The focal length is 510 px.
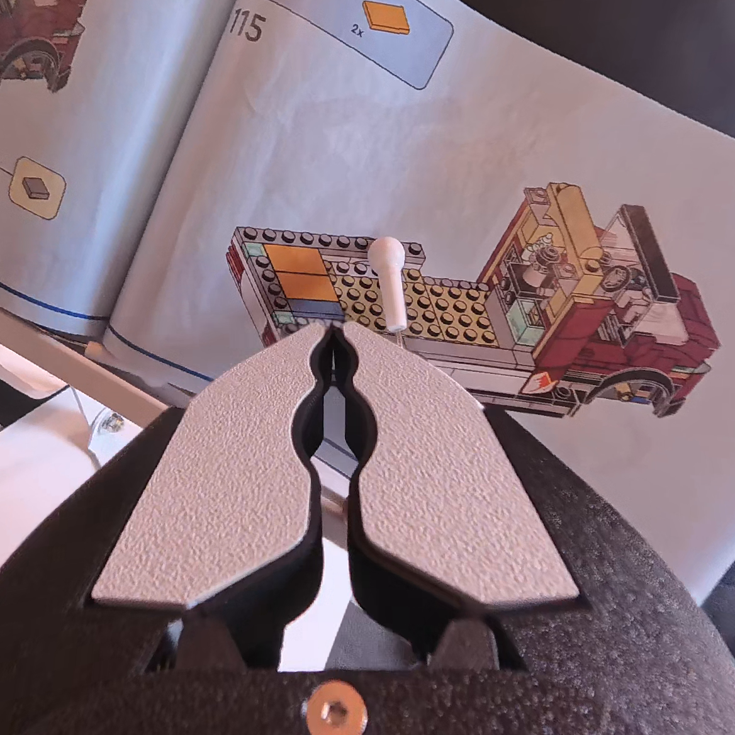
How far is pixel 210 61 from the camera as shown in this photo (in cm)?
13.3

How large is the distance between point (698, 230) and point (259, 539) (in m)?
0.129

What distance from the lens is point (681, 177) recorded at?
0.130 metres

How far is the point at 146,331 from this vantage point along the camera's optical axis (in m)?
0.144

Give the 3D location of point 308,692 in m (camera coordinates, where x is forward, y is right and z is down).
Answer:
(0.051, -0.006, 0.033)

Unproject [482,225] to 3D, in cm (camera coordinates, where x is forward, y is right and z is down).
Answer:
(13.5, 2.9, -3.7)

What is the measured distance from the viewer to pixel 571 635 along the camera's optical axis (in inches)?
2.45

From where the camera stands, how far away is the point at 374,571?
2.79 inches

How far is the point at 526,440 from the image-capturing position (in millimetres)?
91

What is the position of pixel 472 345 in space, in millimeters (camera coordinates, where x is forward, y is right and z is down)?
(143, 28, -6)

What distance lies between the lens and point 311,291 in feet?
0.457

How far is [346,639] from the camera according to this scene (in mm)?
289

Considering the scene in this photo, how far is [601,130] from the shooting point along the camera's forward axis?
0.129 metres
